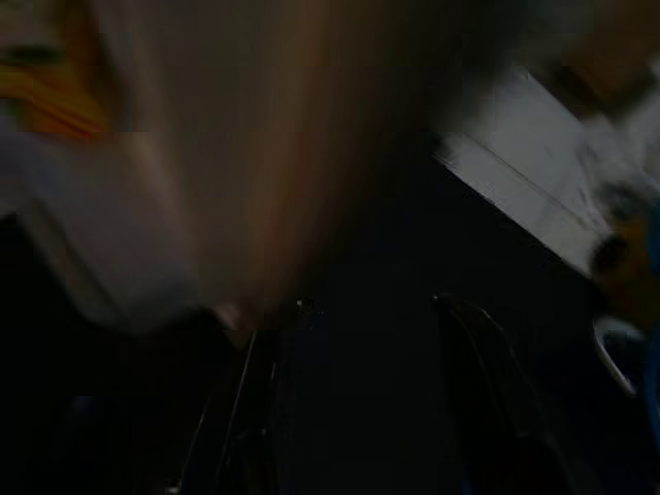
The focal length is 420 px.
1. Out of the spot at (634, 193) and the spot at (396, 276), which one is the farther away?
The spot at (634, 193)
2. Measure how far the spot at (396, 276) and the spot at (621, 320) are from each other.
Around 56 cm
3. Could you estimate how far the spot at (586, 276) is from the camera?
Around 98 cm
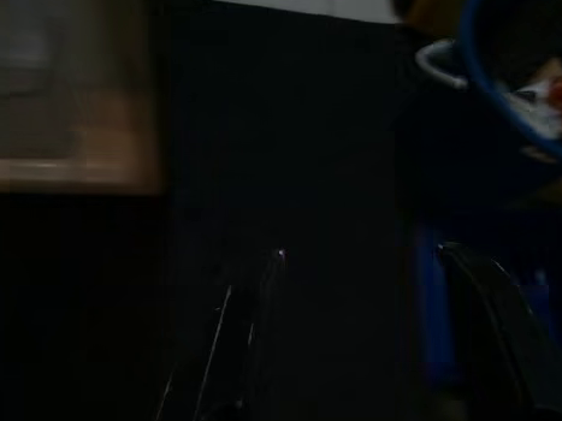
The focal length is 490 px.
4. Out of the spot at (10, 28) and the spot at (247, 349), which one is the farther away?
The spot at (10, 28)
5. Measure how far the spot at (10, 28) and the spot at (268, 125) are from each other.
Around 53 cm
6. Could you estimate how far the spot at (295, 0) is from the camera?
Around 101 cm
